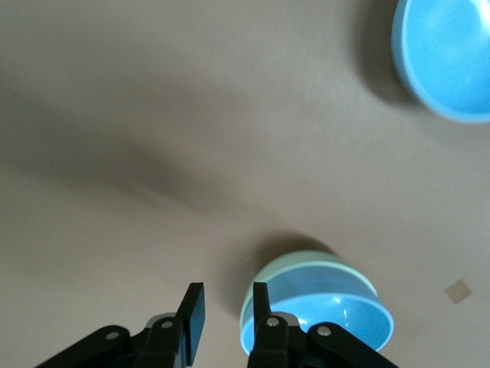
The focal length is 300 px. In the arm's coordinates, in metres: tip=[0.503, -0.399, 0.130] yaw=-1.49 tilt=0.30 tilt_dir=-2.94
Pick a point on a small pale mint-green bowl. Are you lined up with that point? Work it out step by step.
Small pale mint-green bowl: pixel (295, 265)
Spot straight below the gripper: (231, 198)
Gap right in the picture: about 0.055 m
Gap up in the picture: about -0.046 m
Picture right, in the arm's axes = (cos(yaw), sin(yaw)) = (cos(-1.49), sin(-1.49)) = (0.081, -0.997)
Picture up, in the arm's axes = (-sin(yaw), cos(yaw)) = (0.997, 0.081)
Move = gap right * picture right + gap up * picture up = 0.055 * (0.081, -0.997) + (-0.046) * (0.997, 0.081) = (-0.041, -0.059) m
Target = tip + move = (0.503, -0.399) + (-0.041, -0.059) = (0.462, -0.458) m
Length of the move = sqrt((-0.041)^2 + (-0.059)^2) = 0.072 m
Lined up (within 0.02 m)? 0.072 >= 0.02, so no
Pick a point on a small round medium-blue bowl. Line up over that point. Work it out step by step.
Small round medium-blue bowl: pixel (329, 310)
Spot straight below the gripper: (231, 198)
Gap right in the picture: about 0.097 m
Gap up in the picture: about -0.115 m
Picture right, in the arm's axes = (cos(yaw), sin(yaw)) = (cos(-1.49), sin(-1.49)) = (0.081, -0.997)
Picture up, in the arm's axes = (-sin(yaw), cos(yaw)) = (0.997, 0.081)
Move = gap right * picture right + gap up * picture up = 0.097 * (0.081, -0.997) + (-0.115) * (0.997, 0.081) = (-0.107, -0.106) m
Target = tip + move = (0.503, -0.399) + (-0.107, -0.106) = (0.396, -0.505) m
Length of the move = sqrt((-0.107)^2 + (-0.106)^2) = 0.151 m
Already lined up (within 0.02 m)? 0.151 >= 0.02, so no
